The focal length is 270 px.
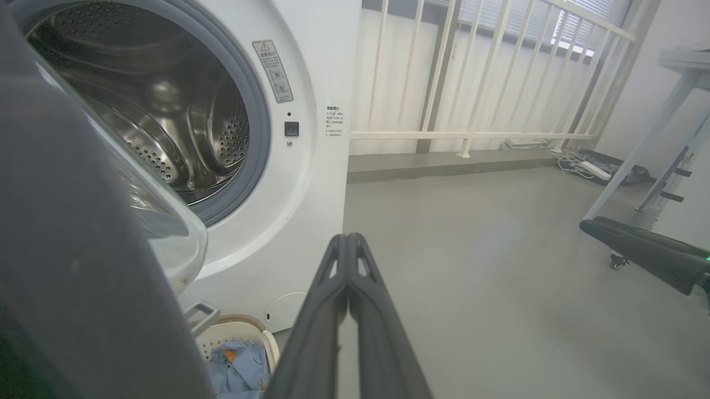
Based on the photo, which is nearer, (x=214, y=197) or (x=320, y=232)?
(x=214, y=197)

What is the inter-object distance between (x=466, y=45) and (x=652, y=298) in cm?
124.6

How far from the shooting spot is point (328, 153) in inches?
17.82

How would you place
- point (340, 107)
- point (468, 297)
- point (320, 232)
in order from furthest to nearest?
point (468, 297)
point (320, 232)
point (340, 107)

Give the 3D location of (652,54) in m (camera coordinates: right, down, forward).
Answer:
(2.051, -0.968, 1.767)

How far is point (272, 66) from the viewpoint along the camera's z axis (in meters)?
0.38

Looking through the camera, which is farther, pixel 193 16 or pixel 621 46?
pixel 621 46

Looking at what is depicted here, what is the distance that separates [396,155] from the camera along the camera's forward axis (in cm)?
166.2

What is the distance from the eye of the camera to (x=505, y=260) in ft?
3.03

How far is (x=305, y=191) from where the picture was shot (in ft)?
1.53

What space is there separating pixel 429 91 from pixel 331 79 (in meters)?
1.20

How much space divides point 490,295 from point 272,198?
664 millimetres

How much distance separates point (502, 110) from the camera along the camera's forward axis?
5.326ft

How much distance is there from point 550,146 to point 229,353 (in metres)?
2.33

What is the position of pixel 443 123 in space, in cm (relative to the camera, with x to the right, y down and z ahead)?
(50.8, -40.3, 155.3)

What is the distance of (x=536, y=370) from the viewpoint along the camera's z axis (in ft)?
1.90

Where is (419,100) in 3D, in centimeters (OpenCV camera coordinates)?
(35.4, -50.6, 146.9)

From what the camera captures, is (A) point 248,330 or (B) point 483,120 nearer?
(A) point 248,330

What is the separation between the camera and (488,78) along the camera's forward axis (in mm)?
1470

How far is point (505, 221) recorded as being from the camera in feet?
3.88

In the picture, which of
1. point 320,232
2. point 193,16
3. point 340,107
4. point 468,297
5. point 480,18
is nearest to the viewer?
point 193,16

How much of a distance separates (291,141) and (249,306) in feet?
1.06

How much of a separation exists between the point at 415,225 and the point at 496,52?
1027 mm
